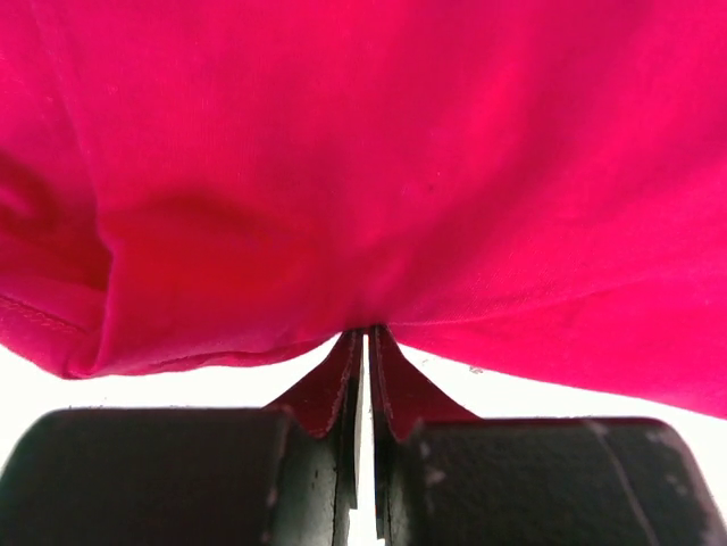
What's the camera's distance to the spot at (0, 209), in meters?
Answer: 0.119 m.
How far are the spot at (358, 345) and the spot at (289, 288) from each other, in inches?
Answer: 1.3 in.
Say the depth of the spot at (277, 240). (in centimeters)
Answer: 12.9 cm.
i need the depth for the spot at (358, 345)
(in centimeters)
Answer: 11.6 cm.
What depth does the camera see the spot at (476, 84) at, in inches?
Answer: 3.9 in.
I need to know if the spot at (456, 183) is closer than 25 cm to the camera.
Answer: Yes.
